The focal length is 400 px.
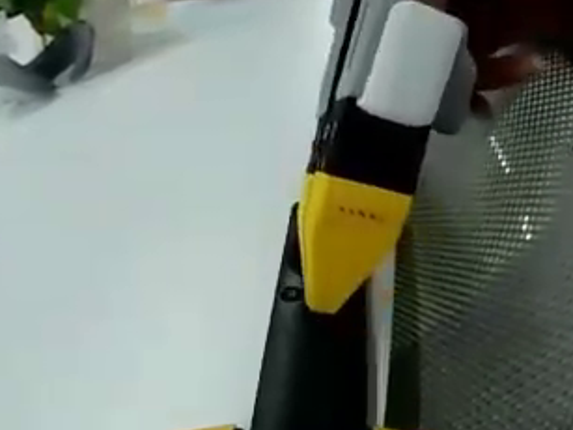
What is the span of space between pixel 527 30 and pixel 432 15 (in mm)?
64

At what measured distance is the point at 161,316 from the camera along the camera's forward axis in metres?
0.162

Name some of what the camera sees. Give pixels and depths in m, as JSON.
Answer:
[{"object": "white table", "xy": [28, 294], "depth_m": 0.173}, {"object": "long black remote", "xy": [299, 376], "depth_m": 0.118}]

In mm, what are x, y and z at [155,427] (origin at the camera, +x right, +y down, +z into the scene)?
(-48, 75, 121)

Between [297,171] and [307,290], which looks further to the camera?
[297,171]

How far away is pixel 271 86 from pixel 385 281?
0.908 feet

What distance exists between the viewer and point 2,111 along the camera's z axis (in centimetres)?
44.5

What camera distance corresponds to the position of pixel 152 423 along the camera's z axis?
0.122 m

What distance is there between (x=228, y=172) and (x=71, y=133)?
195 millimetres

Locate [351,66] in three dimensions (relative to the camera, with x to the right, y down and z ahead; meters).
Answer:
(0.016, -0.037, 0.093)

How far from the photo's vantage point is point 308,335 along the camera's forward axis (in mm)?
132

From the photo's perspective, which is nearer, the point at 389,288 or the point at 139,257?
the point at 389,288

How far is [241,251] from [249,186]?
0.060 m

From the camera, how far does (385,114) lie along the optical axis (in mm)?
91

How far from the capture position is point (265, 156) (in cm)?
27.1

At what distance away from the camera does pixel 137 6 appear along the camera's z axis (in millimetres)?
583

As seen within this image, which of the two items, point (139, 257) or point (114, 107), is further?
point (114, 107)

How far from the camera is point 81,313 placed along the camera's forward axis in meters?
0.164
